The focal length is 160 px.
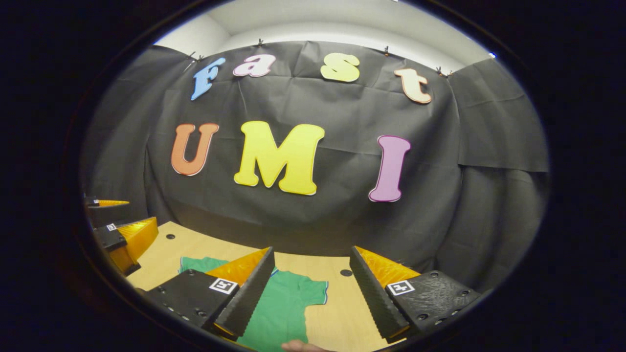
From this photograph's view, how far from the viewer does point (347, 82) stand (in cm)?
59.7

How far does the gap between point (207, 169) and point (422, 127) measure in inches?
41.13

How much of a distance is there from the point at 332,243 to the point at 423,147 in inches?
26.40

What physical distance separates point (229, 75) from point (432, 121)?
3.623ft

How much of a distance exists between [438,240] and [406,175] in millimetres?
456

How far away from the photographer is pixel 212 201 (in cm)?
60.2

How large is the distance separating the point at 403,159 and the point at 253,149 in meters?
0.645

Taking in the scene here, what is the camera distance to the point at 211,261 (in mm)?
454

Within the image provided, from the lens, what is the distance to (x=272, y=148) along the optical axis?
603 millimetres

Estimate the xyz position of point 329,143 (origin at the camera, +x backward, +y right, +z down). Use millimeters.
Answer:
(-606, 62, -168)

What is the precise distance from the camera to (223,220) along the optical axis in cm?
61.5

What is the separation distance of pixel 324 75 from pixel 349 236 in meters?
0.883

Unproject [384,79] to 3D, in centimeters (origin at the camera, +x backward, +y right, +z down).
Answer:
(-58.5, 36.7, -59.9)

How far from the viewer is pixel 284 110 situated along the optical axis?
59.7cm

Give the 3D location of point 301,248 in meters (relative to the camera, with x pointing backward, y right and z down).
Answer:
(-0.677, -0.063, 0.368)

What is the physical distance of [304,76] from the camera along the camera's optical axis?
1.932 ft

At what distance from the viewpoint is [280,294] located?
389 mm

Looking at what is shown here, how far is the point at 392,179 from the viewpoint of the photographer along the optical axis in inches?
23.64
